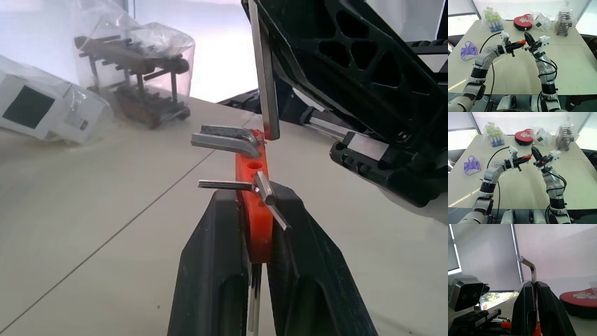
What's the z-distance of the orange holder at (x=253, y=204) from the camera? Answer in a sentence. Relative to the camera, the orange holder at (x=253, y=204) sits at a depth of 7.6 centimeters.
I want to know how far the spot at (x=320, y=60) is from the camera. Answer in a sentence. The range from the camera to the spot at (x=320, y=60) is 7.2 centimeters.
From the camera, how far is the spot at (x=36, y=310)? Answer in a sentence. The spot at (x=36, y=310) lies at roughly 20.6 centimeters from the camera.
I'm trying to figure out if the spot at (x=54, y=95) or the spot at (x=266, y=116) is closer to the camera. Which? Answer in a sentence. Checking the spot at (x=54, y=95) against the spot at (x=266, y=116), the one with less depth is the spot at (x=266, y=116).
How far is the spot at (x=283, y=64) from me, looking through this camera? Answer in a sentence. Seen from the camera, the spot at (x=283, y=64) lies at a depth of 8.0 centimeters.
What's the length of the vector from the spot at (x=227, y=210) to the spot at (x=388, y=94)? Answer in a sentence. The distance of the spot at (x=227, y=210) from the spot at (x=388, y=94) is about 5.6 centimeters.
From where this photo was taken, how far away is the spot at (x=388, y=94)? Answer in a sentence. The estimated depth of the spot at (x=388, y=94) from the camera is 7.8 centimeters.
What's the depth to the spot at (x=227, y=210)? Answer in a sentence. From where the picture was taken, the spot at (x=227, y=210) is about 7.5 centimeters away.
